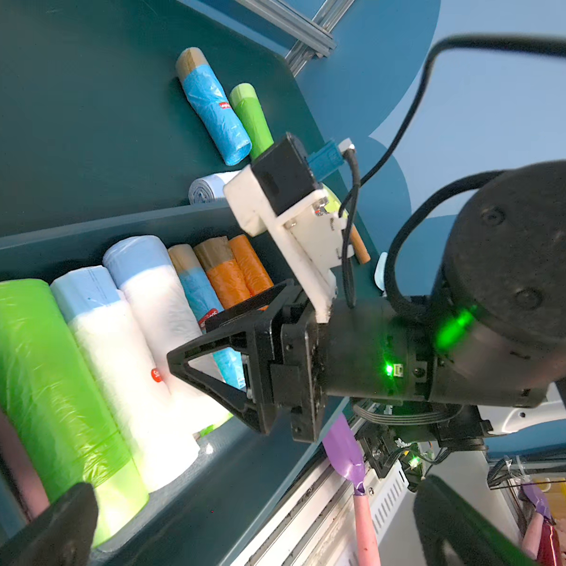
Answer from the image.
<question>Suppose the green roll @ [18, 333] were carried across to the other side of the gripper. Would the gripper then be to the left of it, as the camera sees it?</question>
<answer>yes</answer>
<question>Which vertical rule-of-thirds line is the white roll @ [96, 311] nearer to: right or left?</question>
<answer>left</answer>
